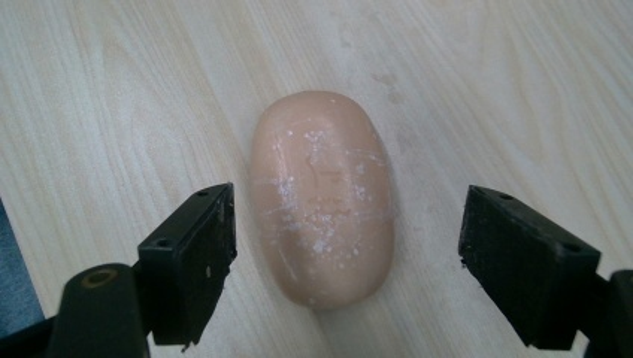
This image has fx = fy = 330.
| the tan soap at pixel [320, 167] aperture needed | 2.2in. |
